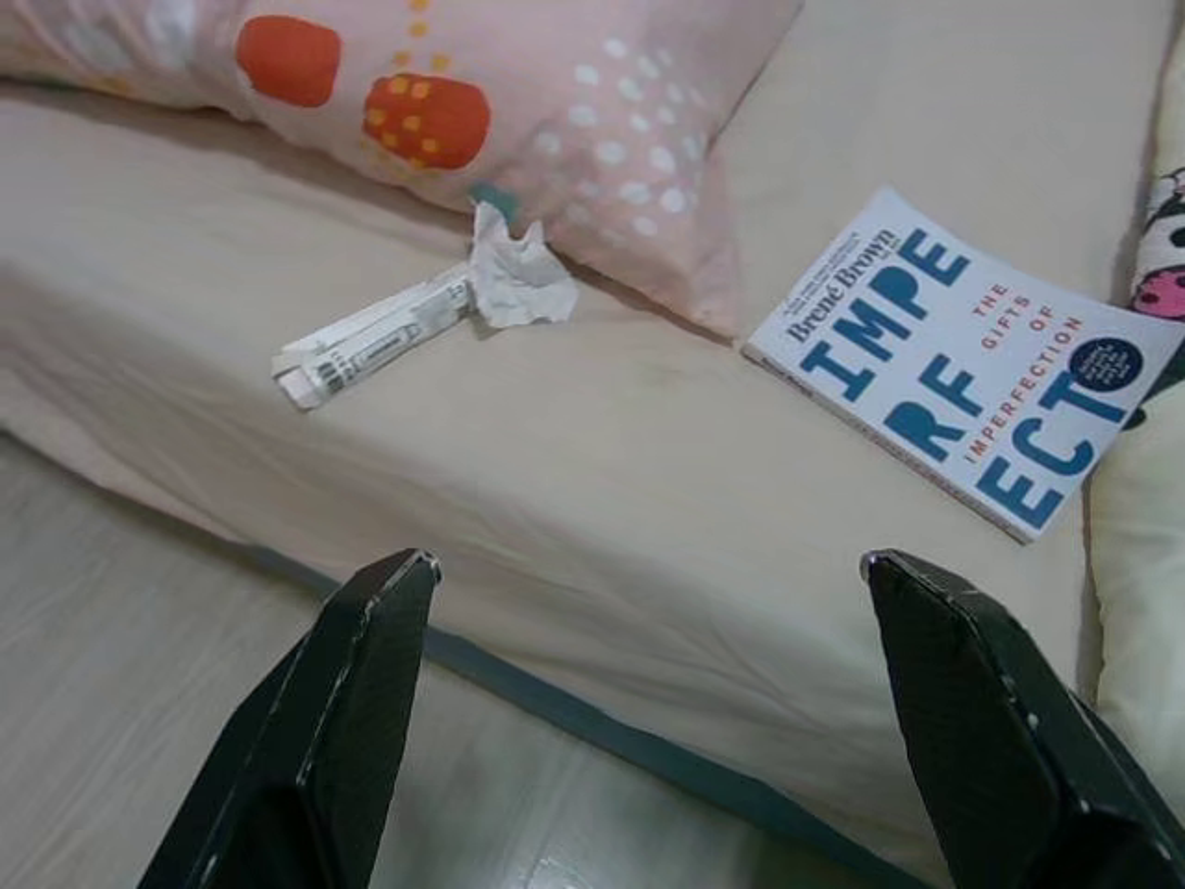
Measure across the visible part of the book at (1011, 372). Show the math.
Physical size ≈ 20.3 cm
Endpoints: (827, 248), (1113, 440)
Apparent size = √((1113 − 827)² + (440 − 248)²) = 344 px
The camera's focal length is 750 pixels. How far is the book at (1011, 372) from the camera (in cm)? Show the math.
Distance from the camera = focal length × physical size ÷ apparent size = 750 × 20.3 ÷ 344 = 44.3 cm
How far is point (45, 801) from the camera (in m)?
0.680
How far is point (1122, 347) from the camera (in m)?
0.439
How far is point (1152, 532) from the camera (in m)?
0.396
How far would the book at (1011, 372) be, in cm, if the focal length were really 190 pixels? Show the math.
Distance from the camera = focal length × physical size ÷ apparent size = 190 × 20.3 ÷ 344 = 11.2 cm
